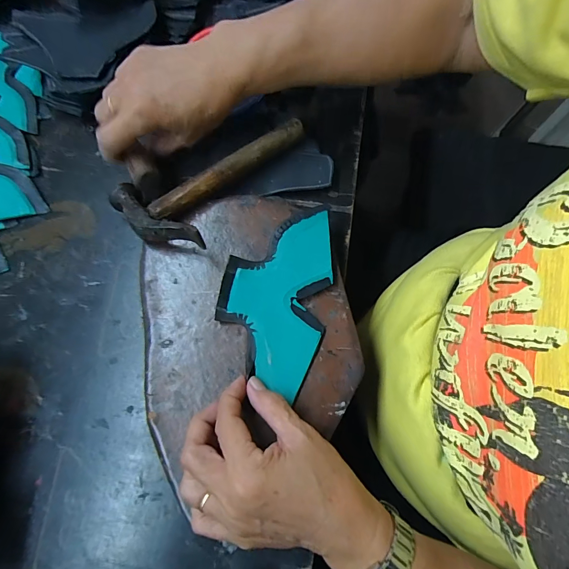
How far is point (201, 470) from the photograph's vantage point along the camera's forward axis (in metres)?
0.227

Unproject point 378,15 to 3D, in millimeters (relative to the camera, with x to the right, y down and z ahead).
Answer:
(72, -204, 281)

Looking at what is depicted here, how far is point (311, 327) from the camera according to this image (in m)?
0.292

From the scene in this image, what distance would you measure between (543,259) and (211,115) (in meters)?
0.273

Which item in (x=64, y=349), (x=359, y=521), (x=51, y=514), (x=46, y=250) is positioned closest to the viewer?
(x=359, y=521)

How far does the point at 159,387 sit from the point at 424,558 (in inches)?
8.83

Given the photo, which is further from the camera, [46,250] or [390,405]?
[46,250]

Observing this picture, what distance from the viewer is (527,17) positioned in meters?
0.219

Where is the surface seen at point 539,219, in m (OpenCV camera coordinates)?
(0.146, -0.037, 0.200)

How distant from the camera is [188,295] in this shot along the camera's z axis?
0.311 m

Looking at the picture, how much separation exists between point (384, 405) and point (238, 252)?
0.633 feet

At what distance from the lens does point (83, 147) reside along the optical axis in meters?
0.395

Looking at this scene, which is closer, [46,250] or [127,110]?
[127,110]

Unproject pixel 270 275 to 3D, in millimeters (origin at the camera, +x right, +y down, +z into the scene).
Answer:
(-12, -7, 305)

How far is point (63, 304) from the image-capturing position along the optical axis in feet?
1.096

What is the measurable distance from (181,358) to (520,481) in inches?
9.54

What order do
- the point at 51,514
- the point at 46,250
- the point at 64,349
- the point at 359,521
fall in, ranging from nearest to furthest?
the point at 359,521
the point at 51,514
the point at 64,349
the point at 46,250

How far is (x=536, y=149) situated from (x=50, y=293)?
0.753 m

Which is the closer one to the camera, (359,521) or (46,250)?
(359,521)

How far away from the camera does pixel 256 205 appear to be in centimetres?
33.7

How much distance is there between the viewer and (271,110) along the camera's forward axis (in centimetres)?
38.5

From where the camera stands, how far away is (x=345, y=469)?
231mm

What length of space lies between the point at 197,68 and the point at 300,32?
0.282ft
